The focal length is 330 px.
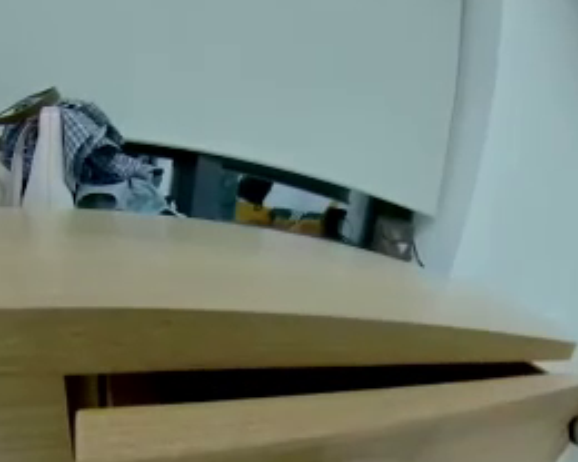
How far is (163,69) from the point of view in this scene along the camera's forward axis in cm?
87.4

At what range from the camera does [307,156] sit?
1099mm

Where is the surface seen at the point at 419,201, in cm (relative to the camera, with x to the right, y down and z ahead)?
(48.2, -12.7, 132.9)

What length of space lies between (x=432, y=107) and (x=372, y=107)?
0.950ft

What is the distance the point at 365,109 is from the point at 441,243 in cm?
56.7

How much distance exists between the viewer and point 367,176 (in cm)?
120.9

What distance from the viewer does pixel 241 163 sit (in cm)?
103.4

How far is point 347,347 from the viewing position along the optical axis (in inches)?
3.78

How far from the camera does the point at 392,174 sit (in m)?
1.256

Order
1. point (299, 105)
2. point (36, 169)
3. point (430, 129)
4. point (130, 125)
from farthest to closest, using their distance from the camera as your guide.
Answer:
point (430, 129) → point (299, 105) → point (130, 125) → point (36, 169)

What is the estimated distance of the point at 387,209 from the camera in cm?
145.3

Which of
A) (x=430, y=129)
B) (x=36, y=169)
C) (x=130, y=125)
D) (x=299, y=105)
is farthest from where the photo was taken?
(x=430, y=129)

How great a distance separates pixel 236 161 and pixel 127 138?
30.7 cm

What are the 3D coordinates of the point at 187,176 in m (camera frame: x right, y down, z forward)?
(-0.281, -0.166, 0.985)

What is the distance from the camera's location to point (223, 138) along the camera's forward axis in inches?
38.32

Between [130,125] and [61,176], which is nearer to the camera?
[61,176]

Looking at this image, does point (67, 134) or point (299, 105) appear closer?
point (67, 134)

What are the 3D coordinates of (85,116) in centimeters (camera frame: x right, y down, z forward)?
(-35.1, -23.6, 57.8)

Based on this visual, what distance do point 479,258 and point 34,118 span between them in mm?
1520

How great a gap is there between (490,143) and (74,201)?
4.535 ft

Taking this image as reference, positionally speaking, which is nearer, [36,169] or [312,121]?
[36,169]

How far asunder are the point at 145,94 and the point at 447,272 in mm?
1170

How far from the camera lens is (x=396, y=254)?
1.330 meters
